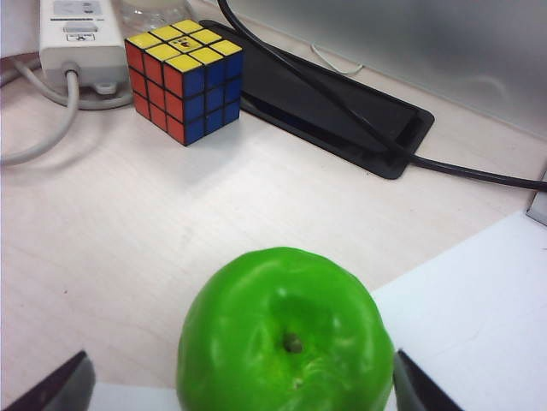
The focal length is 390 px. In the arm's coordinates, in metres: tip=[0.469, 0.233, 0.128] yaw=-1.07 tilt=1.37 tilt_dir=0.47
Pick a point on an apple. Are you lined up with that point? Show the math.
Apple: at (287, 342)
Going straight down, the gripper lands at: (236, 395)
Offset right in the picture ≈ 0.015 m
Offset up in the picture ≈ 0.017 m
Picture right, in the arm's axes = (cos(yaw), sin(yaw)) = (cos(-1.07), sin(-1.07)) = (0.480, -0.877)
Picture up, in the arm's axes = (-sin(yaw), cos(yaw)) = (0.877, 0.480)
Move = offset right × picture right + offset up × picture up = 0.015 × (0.480, -0.877) + 0.017 × (0.877, 0.480) = (0.022, -0.005) m
New position = tip + move = (0.469, 0.233) + (0.022, -0.005) = (0.491, 0.228) m
Length of the move = √(0.022² + (-0.005)²) = 0.023 m
Lined up (within 0.02 m)? 0.023 ≥ 0.02, so no
